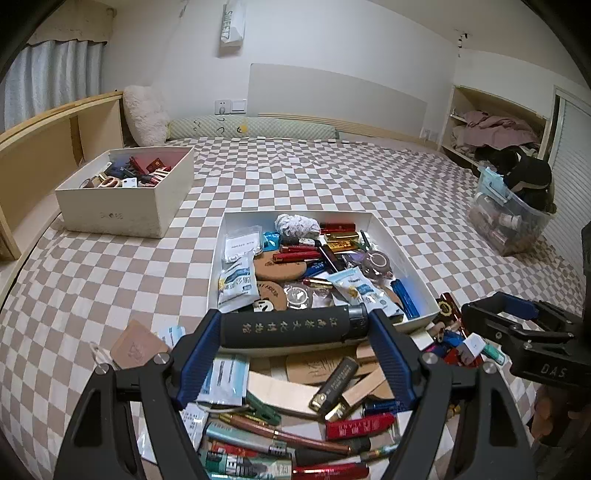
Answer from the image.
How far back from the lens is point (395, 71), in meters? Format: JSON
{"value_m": 0.953}

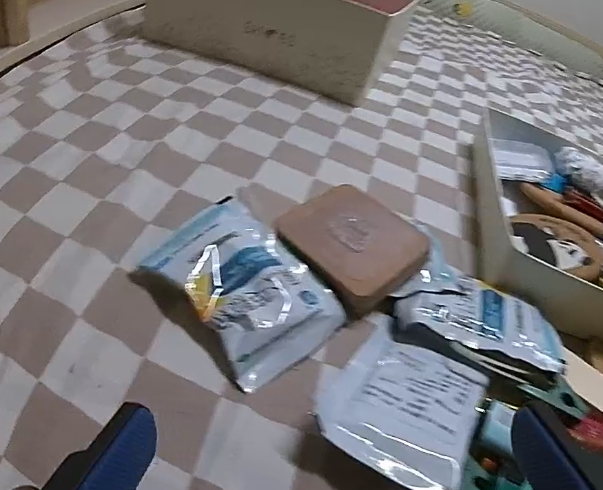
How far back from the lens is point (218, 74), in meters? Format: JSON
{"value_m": 0.437}

